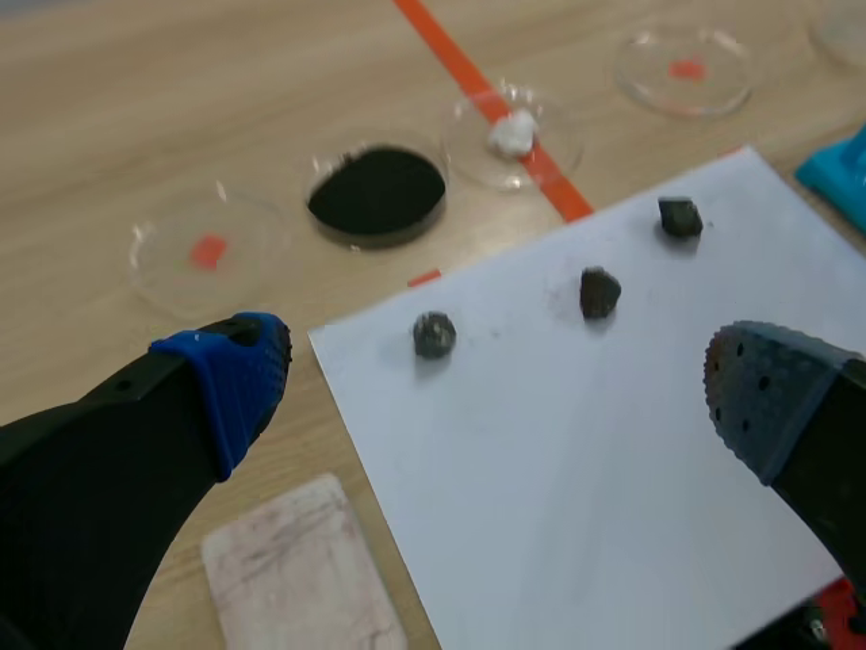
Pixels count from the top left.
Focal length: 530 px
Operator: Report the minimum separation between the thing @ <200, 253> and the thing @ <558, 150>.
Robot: 11cm.
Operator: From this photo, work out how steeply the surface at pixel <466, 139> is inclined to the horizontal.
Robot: 0°.
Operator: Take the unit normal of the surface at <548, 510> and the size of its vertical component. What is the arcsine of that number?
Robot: 89°.
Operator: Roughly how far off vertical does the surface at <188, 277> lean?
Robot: 90°.
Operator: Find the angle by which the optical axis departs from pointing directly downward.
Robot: 29°.
